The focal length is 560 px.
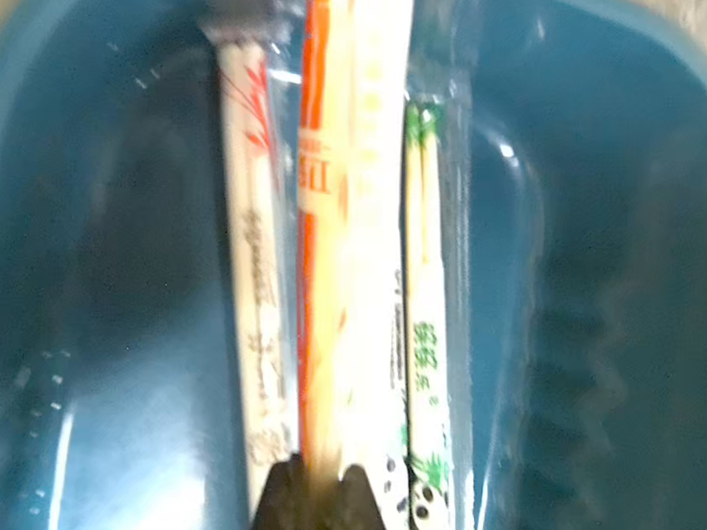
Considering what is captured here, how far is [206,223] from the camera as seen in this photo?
0.14 meters

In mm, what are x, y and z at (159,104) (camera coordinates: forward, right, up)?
(131, -48, 38)

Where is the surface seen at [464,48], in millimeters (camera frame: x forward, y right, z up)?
(135, 27, 50)

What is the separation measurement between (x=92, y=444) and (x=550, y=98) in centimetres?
14.1

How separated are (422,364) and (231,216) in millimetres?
70

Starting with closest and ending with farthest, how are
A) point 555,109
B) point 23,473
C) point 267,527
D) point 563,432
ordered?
point 267,527 → point 23,473 → point 555,109 → point 563,432

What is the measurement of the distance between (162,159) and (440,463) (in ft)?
0.38

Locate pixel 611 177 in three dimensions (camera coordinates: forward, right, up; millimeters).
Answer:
(156, 69, 23)

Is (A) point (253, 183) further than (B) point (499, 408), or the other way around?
(B) point (499, 408)

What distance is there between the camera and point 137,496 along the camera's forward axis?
145 millimetres

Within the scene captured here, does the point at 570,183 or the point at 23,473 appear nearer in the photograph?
the point at 23,473

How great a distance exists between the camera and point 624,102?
136 mm

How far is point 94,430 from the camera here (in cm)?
13.8

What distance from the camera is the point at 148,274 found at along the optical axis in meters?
0.14

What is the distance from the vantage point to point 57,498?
0.448 ft

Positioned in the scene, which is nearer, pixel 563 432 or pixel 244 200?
pixel 244 200

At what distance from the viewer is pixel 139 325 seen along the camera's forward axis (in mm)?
138

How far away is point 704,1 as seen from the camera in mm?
207

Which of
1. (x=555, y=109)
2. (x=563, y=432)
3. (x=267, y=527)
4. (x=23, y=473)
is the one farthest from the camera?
(x=563, y=432)

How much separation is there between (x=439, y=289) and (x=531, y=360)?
0.04 meters

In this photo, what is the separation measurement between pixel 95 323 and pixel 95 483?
1.46 inches

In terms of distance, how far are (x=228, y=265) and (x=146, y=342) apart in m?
0.03

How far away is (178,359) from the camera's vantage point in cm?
14.4
